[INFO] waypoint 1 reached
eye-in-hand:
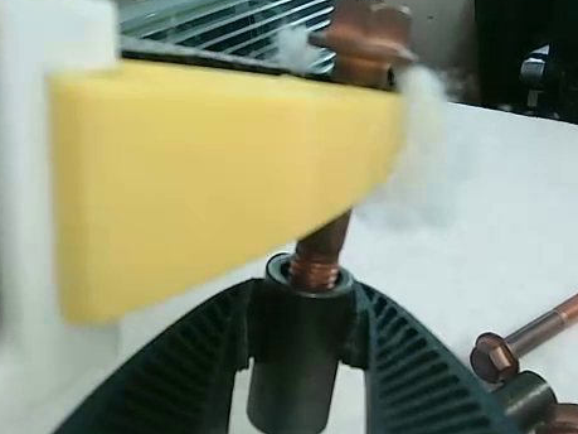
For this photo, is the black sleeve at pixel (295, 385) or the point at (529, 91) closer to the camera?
The black sleeve at pixel (295, 385).

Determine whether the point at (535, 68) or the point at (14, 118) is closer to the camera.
The point at (14, 118).

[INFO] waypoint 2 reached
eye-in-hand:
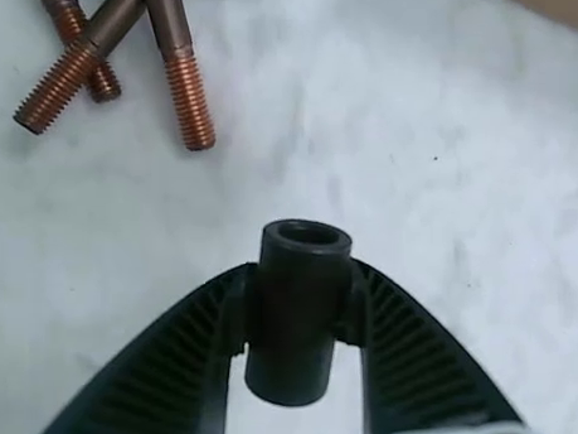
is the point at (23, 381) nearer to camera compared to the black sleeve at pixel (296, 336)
No.

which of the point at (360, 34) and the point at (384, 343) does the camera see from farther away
The point at (360, 34).

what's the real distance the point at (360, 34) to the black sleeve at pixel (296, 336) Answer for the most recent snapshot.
Approximately 10.1 cm.

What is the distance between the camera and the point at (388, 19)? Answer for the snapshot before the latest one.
Approximately 9.6 cm.

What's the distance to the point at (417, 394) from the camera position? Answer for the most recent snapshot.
Approximately 9.1 cm.

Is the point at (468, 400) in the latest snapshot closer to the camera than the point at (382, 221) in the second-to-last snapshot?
Yes.

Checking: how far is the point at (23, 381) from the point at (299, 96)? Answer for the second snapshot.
Approximately 12.0 cm.

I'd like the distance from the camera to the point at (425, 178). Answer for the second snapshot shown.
Approximately 17.4 cm.

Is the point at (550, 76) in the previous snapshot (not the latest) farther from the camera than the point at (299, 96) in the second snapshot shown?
Yes.

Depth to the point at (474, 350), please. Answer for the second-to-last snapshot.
Approximately 23.1 cm.

